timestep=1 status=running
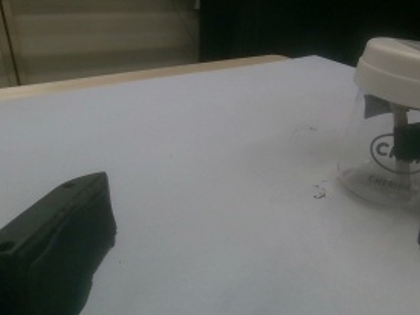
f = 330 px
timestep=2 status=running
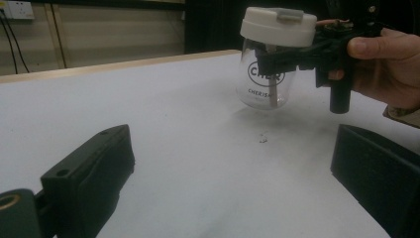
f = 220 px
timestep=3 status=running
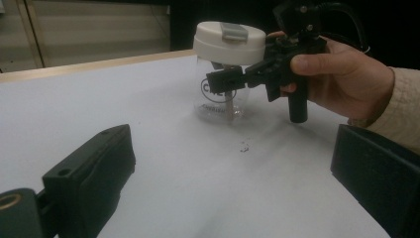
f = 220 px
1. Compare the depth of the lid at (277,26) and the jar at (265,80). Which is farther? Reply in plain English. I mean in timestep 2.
The jar sits farther back.
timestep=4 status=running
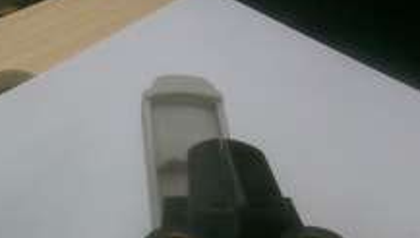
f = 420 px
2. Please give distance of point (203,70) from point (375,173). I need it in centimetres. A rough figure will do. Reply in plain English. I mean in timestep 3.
Roughly 20 cm in a straight line.
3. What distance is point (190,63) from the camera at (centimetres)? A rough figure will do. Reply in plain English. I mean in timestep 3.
I'd estimate 49 cm.
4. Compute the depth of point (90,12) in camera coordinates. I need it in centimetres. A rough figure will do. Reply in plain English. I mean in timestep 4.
It's about 44 cm away.
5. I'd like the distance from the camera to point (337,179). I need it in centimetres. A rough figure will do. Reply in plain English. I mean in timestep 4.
Somewhere near 31 cm.
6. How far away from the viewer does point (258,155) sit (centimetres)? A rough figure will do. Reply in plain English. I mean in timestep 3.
It's 25 cm away.
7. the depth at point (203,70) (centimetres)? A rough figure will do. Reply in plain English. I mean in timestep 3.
Close to 24 cm.
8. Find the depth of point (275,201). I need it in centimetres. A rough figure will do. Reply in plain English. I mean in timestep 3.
It's roughly 20 cm from the lens.
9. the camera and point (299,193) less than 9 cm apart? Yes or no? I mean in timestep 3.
no
